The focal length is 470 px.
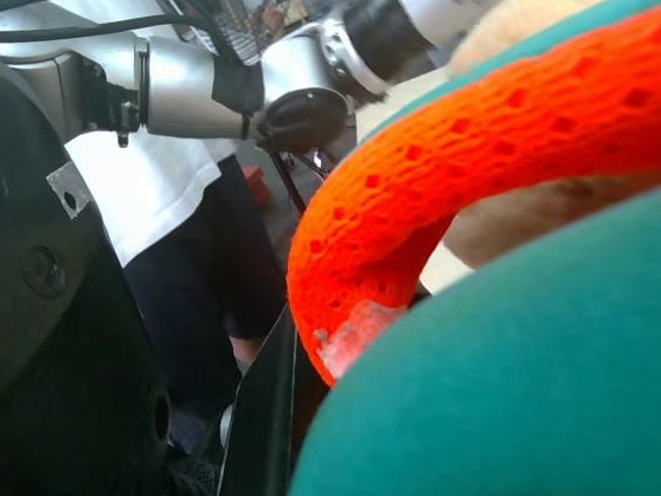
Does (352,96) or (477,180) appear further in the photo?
(352,96)

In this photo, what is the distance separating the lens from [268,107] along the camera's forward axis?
1.010 ft

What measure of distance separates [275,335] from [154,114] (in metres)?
0.27

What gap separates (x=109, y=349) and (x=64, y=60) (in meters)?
0.16

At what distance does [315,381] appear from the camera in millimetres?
71

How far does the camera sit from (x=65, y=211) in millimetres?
187

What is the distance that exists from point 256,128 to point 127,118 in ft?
0.27

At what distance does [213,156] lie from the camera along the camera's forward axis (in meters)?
0.63

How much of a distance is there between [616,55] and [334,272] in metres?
0.04

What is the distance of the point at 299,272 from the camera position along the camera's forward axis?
0.06m

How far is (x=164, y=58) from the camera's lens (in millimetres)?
293

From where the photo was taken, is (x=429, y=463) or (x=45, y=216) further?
(x=45, y=216)

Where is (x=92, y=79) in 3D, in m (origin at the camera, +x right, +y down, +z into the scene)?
(-0.141, -0.100, 0.273)

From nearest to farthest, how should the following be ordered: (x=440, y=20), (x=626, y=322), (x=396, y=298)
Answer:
(x=626, y=322) → (x=396, y=298) → (x=440, y=20)

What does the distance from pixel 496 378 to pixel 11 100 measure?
0.700 feet

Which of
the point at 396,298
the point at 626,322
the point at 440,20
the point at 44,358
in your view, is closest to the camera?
the point at 626,322

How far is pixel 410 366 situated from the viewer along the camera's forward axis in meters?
0.05

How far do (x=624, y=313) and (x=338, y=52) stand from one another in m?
0.29

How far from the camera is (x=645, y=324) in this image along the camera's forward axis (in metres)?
0.04

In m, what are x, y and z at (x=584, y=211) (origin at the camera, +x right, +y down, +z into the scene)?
(0.036, -0.005, 0.066)

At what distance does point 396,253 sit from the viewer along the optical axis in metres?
0.06

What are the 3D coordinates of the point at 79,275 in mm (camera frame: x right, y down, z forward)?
(-100, 11, 183)
